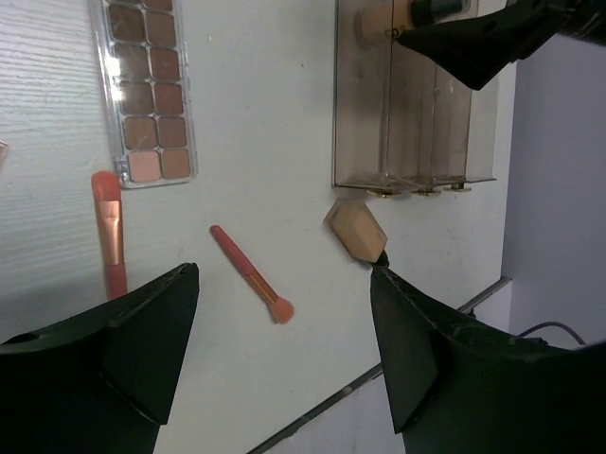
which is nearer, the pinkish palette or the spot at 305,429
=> pinkish palette
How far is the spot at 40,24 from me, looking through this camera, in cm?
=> 19.5
